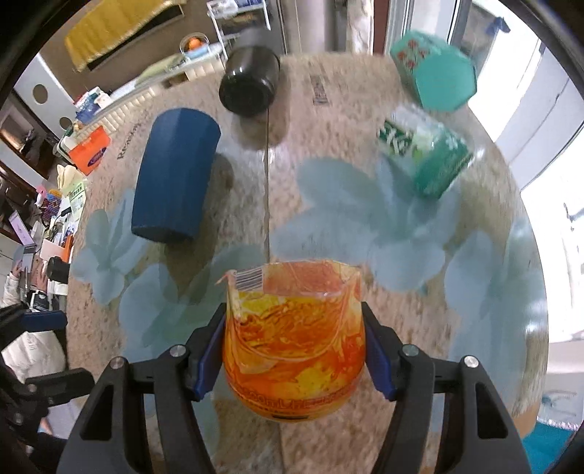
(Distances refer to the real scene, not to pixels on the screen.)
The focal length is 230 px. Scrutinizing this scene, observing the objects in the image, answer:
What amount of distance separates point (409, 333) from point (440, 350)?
3.6 cm

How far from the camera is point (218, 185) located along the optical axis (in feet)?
0.69

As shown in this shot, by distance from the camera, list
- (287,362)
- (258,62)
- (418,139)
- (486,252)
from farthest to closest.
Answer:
1. (258,62)
2. (486,252)
3. (418,139)
4. (287,362)

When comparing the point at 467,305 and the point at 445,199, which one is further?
the point at 445,199

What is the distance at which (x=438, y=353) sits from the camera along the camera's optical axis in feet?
0.47

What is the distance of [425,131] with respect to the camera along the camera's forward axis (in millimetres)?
137

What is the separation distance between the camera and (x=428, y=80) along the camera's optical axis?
0.582ft

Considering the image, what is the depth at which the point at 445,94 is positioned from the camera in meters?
0.19

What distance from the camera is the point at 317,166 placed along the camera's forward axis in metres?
0.21

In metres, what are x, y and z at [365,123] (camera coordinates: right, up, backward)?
(0.081, 0.143, -0.219)

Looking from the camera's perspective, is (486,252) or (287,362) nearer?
(287,362)

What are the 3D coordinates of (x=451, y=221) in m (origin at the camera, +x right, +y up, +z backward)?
(0.149, 0.026, -0.175)

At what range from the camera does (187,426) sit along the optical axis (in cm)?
4.1

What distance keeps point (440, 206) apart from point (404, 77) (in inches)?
8.00

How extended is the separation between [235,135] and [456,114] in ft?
1.03

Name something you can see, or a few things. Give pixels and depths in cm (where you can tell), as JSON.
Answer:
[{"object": "black cup", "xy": [250, 82], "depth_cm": 18.7}, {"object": "table", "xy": [493, 291]}, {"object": "orange-and-yellow swirled cup", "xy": [293, 341], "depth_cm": 7.4}, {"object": "teal hexagonal box", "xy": [434, 71]}, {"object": "green bottle", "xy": [423, 155], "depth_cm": 14.3}]

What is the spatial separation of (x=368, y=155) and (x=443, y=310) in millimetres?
162

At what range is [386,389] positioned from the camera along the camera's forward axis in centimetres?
6.5
